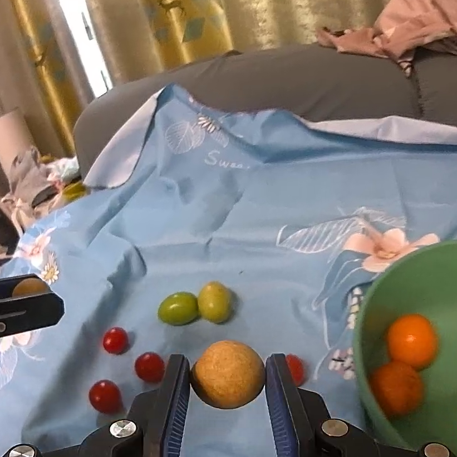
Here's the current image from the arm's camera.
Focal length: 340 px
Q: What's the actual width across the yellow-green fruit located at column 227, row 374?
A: 0.024 meters
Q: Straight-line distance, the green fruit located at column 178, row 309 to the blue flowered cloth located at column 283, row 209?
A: 0.215 meters
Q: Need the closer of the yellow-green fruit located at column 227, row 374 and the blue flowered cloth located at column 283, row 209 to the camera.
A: The yellow-green fruit
